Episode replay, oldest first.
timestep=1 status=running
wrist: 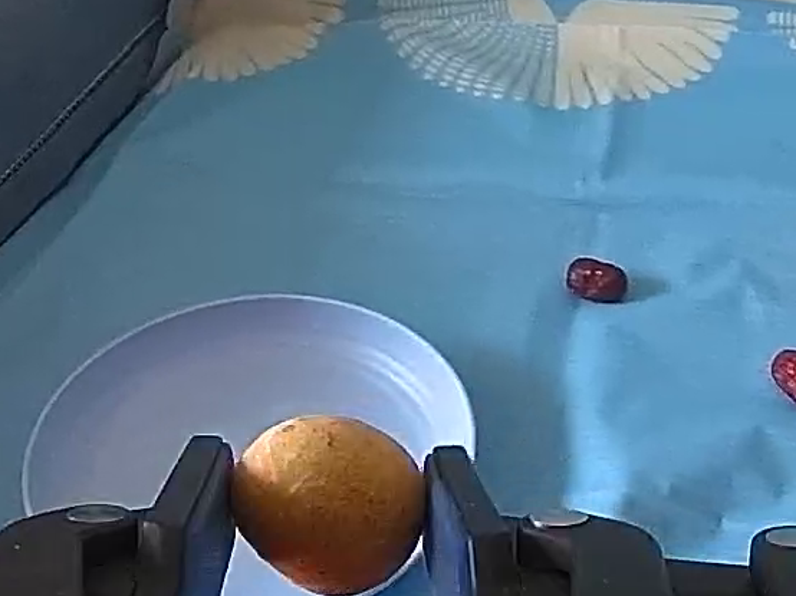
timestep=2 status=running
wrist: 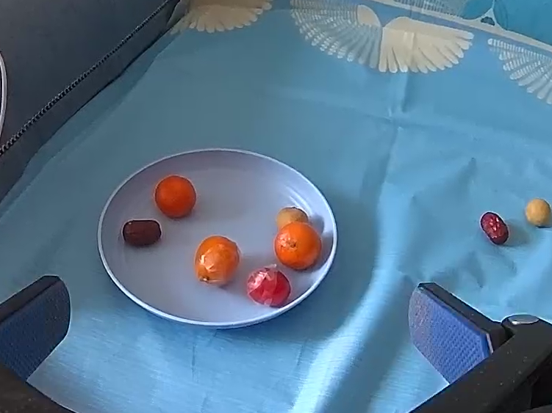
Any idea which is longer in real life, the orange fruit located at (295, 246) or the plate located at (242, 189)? plate
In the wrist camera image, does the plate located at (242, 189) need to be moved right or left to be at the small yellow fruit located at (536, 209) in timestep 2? right
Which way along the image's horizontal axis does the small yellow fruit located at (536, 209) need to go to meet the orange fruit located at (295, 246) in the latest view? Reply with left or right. left
